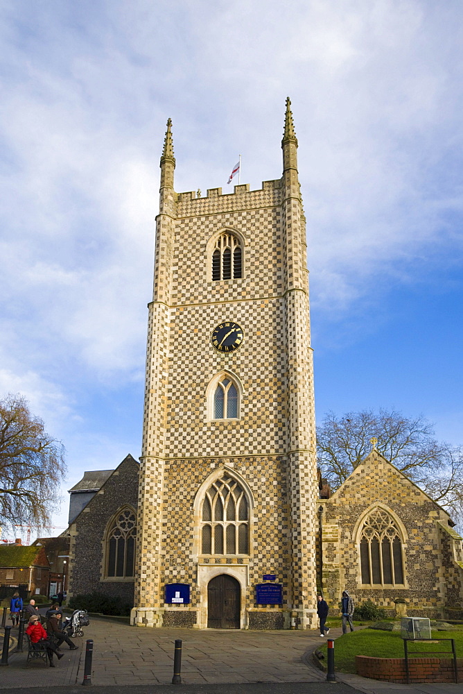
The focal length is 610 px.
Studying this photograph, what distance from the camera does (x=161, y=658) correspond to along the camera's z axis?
16625mm

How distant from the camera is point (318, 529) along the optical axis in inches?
1148

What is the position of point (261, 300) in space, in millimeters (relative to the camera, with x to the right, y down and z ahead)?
(1489, -2310, 30203)

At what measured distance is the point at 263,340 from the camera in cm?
2948

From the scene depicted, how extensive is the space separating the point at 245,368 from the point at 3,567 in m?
24.3

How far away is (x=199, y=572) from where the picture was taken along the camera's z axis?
2655cm

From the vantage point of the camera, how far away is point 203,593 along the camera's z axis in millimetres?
26297

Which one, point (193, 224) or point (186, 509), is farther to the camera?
point (193, 224)

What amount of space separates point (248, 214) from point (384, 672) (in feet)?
76.8

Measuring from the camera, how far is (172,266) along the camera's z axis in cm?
3209

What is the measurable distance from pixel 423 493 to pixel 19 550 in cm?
2836

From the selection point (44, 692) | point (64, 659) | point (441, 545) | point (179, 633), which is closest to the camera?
point (44, 692)

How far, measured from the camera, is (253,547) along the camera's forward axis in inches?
1038

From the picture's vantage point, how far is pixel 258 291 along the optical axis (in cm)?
3045

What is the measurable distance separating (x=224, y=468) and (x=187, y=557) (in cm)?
416

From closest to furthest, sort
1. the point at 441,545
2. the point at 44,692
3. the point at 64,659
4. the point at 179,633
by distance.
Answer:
the point at 44,692, the point at 64,659, the point at 179,633, the point at 441,545

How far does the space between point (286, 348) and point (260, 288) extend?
3.61 m

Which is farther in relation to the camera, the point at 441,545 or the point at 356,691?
the point at 441,545

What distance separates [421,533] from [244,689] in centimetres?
1798

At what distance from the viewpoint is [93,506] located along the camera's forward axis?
33.4 meters

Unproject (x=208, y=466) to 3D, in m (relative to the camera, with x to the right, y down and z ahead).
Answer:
(-1.03, 5.44, 27.97)

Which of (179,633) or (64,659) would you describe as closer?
(64,659)

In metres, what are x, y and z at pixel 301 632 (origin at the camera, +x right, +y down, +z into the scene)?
(2.74, 11.09, 23.78)
